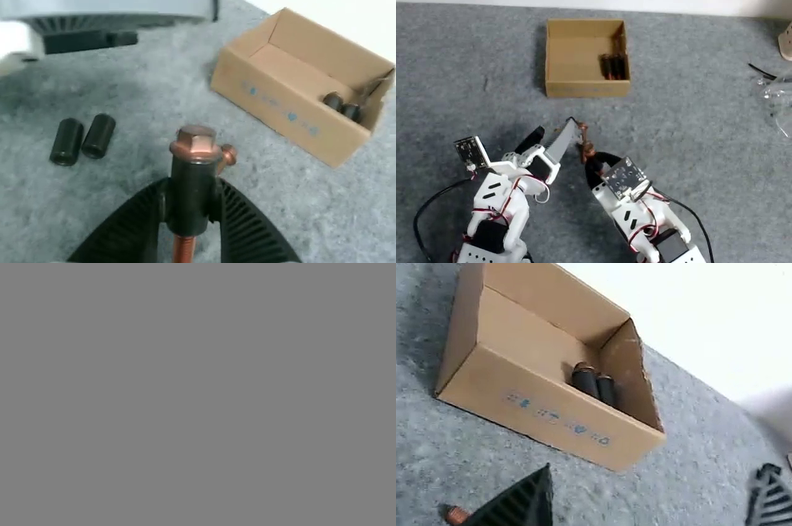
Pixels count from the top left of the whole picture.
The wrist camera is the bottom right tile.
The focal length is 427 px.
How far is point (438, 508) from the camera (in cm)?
21.6
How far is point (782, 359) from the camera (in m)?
0.539
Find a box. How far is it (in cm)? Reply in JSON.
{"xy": [547, 384], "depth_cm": 25.1}
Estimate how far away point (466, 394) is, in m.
0.253
